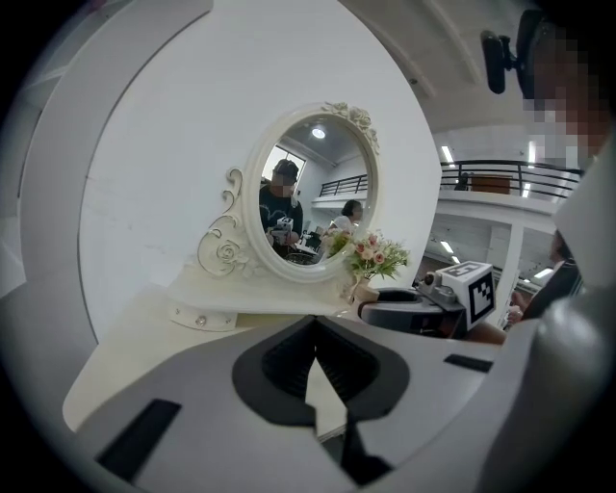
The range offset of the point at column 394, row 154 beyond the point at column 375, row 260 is 13 cm.
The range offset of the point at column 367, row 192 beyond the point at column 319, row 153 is 13 cm.
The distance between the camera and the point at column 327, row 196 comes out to 55 cm.
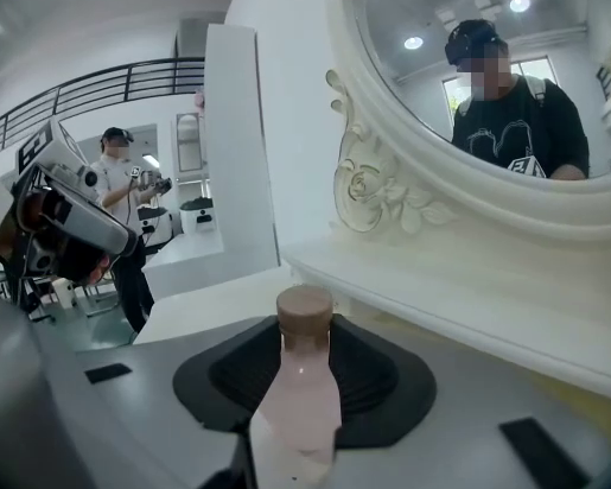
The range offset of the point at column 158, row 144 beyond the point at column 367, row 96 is 168 cm.
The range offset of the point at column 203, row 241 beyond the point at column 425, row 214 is 82 cm.
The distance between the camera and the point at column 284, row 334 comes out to 10 cm.
